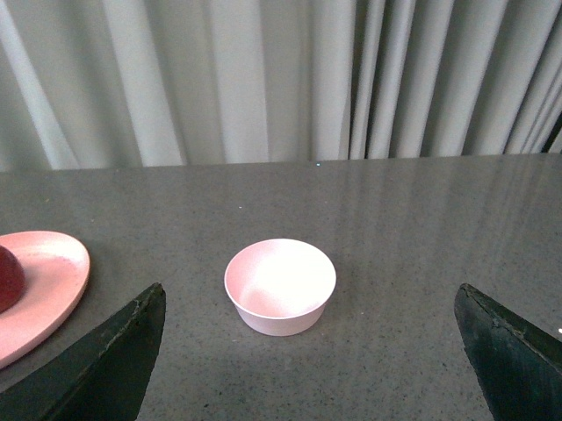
Question: how far is the bowl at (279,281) off the gripper centerline, left or right? (in centimetres)
Answer: 1.1 left

Question: Should the hand be moved left or right to match up with the apple?
Answer: left

Question: In the approach direction, what's the distance between the fingertips and the bowl? (in centimetres) Number only.
Answer: 26.5

